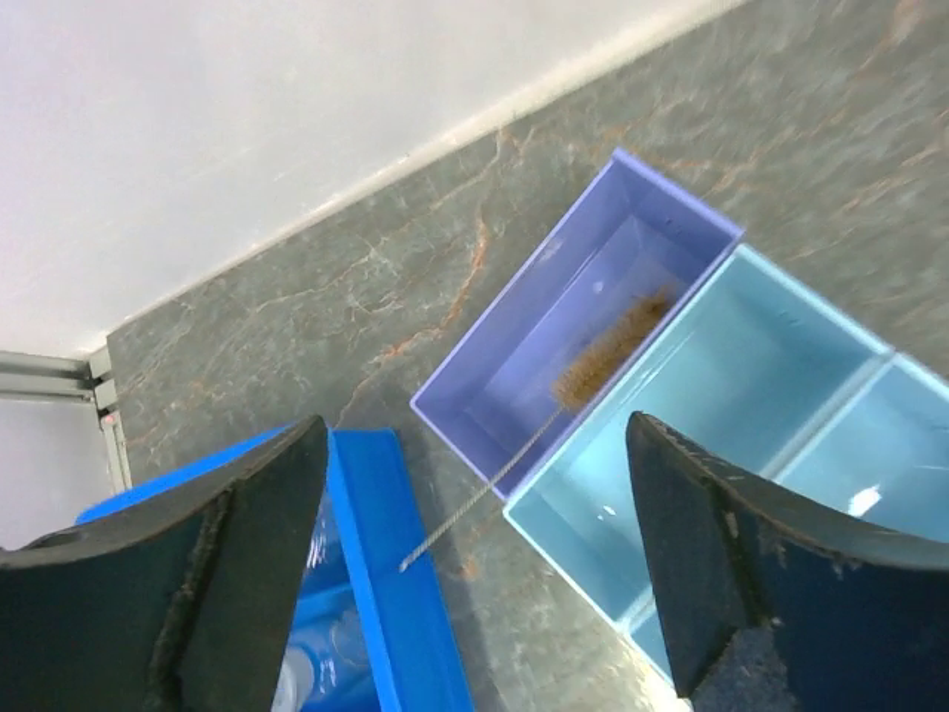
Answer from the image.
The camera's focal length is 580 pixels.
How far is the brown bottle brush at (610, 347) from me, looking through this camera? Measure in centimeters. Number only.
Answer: 34.4
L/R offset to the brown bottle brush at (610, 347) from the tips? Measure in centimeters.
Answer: 7.7 right
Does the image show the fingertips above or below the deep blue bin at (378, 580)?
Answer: above
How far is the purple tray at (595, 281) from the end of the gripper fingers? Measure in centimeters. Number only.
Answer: 22.4
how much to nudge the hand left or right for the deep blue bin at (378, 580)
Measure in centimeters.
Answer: 5.2 left
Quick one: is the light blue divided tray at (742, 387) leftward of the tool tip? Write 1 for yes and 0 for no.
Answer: 0
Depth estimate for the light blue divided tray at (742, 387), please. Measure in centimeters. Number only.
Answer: 31.5
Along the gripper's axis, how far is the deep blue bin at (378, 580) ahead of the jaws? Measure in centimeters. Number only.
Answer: 2.1
